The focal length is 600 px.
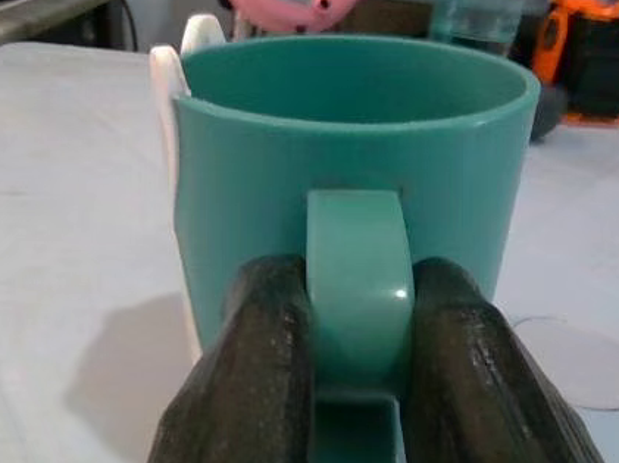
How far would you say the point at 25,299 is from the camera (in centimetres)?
20.5

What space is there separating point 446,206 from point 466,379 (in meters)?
0.048

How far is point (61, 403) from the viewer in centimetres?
16.5

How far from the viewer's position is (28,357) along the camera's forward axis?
180 millimetres

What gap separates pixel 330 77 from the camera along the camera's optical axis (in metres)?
0.174

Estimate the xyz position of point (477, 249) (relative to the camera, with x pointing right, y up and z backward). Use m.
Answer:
(0.034, -0.004, -0.121)

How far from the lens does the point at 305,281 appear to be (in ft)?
0.274

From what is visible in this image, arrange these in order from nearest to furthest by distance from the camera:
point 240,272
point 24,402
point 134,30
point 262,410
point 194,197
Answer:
1. point 262,410
2. point 240,272
3. point 194,197
4. point 24,402
5. point 134,30

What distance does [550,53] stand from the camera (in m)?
0.442

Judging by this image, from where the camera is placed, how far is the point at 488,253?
0.416ft

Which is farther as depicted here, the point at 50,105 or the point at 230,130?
the point at 50,105

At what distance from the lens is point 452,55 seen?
162mm

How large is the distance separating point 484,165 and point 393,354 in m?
0.047

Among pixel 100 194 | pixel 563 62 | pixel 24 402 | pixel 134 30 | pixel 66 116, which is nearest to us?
pixel 24 402

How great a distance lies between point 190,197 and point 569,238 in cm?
21.7

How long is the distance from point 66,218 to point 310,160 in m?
0.192

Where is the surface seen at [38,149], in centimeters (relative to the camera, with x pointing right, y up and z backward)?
(-14.6, 4.4, -32.2)

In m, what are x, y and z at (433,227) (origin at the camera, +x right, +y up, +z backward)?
(0.022, 0.001, -0.108)

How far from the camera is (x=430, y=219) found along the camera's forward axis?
0.107 metres

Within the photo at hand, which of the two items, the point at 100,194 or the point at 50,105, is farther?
the point at 50,105

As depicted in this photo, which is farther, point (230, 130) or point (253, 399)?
point (230, 130)

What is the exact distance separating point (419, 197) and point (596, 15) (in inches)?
15.03

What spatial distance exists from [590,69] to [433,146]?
38.2 centimetres
